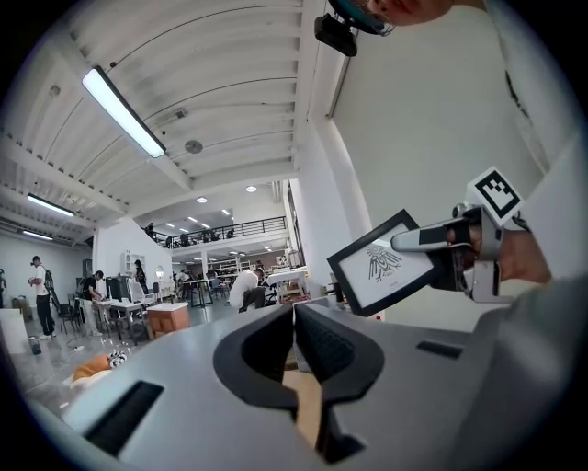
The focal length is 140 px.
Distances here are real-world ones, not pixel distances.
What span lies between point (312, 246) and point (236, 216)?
3.890 m

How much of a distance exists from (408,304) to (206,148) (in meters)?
2.739

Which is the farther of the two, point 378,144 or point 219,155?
point 219,155

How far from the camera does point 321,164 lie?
1268 millimetres

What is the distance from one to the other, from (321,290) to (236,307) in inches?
57.80

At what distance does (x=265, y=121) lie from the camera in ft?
4.766

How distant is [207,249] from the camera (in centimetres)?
520.7

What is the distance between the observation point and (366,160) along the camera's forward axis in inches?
35.89

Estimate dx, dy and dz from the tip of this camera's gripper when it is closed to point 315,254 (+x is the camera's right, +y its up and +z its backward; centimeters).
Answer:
(37.0, -26.9, -217.2)

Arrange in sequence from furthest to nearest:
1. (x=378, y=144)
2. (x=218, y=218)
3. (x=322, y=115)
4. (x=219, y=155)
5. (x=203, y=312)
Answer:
(x=218, y=218)
(x=203, y=312)
(x=219, y=155)
(x=322, y=115)
(x=378, y=144)

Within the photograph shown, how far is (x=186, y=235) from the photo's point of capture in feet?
17.576

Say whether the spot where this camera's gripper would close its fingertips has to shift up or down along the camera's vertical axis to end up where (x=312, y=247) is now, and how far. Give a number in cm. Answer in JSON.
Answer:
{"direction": "down", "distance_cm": 17.0}

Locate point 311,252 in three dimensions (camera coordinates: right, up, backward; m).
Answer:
(0.351, -0.324, -2.539)

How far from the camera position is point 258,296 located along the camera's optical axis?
221.9cm

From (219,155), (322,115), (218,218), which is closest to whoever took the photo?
(322,115)

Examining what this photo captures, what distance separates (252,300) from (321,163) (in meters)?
2.255

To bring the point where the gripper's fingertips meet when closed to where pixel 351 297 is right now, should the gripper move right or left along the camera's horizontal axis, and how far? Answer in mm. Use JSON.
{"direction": "right", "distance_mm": 88}

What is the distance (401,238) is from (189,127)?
85.31 inches

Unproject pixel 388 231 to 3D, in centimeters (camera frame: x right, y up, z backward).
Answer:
(15.1, 0.6, -19.5)

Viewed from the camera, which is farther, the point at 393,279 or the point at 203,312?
the point at 203,312

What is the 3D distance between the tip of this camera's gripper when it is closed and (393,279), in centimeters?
16.0

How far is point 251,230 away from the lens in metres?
5.335

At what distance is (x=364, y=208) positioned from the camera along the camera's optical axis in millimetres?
1011

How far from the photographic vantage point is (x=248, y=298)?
217.0cm

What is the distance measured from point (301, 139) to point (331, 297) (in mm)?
1963

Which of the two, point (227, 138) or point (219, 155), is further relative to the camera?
point (219, 155)

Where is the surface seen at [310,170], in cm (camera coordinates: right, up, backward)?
(22.2, 83.3, -169.4)
